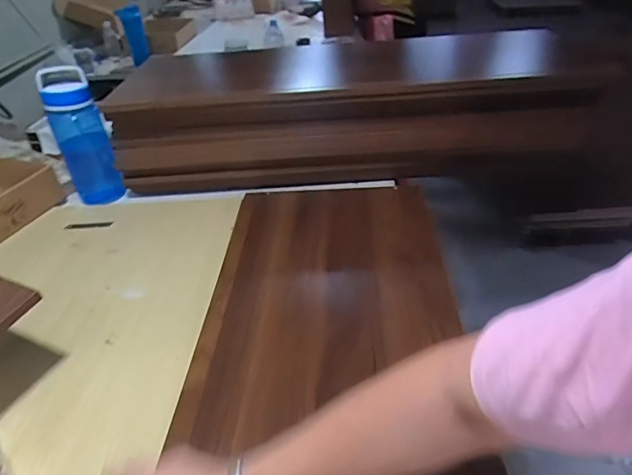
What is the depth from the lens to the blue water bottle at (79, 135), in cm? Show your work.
Edge pixels: (54, 66), (108, 203)
Physical size across the view ≈ 31.7 cm
Size in the image = sqrt((108 - 54)^2 + (203 - 66)^2) = 147 px
Focal length ≈ 450 px
Depth = focal length * physical size / size in the image = 450 * 31.7 / 147 = 97.0 cm
